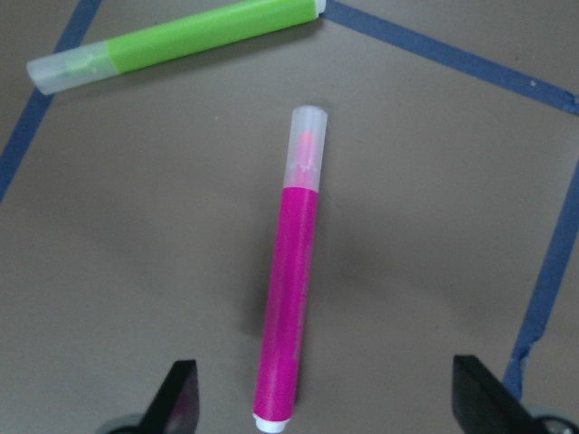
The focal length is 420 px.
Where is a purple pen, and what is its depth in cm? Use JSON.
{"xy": [296, 223], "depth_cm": 17.3}
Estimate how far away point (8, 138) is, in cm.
19.0
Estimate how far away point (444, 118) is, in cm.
18.9
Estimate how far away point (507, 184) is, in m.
0.185
